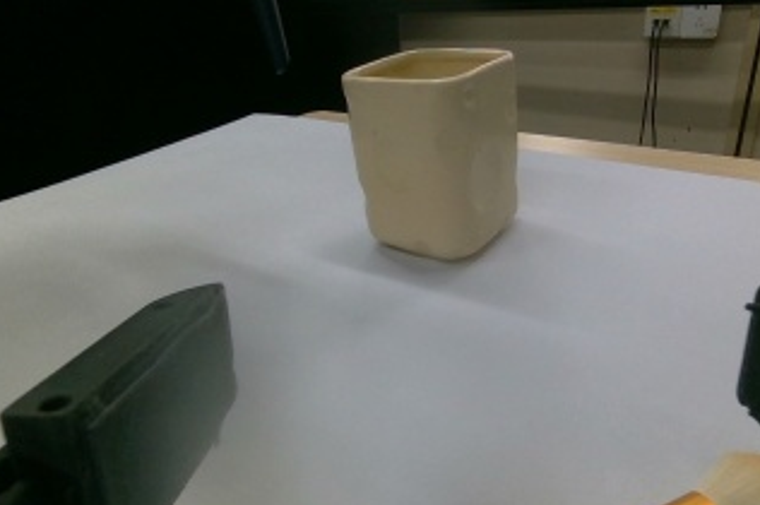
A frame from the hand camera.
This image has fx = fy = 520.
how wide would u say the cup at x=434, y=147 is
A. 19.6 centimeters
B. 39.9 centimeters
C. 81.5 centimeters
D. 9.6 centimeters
D.

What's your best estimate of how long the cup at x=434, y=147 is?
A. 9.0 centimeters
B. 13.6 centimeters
B.

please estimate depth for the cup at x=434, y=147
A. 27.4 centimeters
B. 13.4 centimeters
A.

